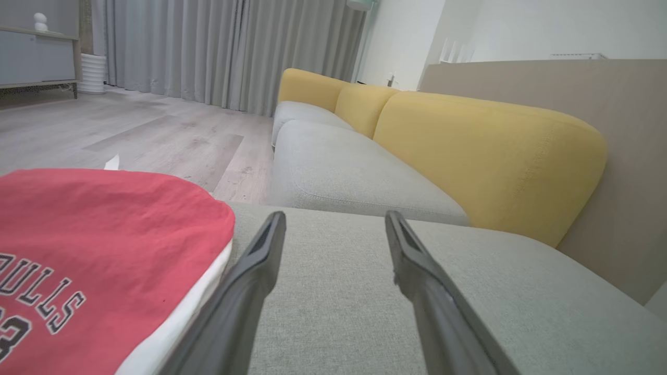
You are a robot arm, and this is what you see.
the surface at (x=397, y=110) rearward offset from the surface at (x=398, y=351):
1201 mm.
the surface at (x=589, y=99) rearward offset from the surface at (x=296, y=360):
607 mm.
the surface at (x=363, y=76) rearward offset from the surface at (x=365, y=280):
2709 mm.
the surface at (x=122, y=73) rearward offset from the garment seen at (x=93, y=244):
2723 mm.
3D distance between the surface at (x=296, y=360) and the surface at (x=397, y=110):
1429 mm.
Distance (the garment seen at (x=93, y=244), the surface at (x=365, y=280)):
246 mm.
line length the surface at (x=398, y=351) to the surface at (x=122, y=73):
4045 mm.
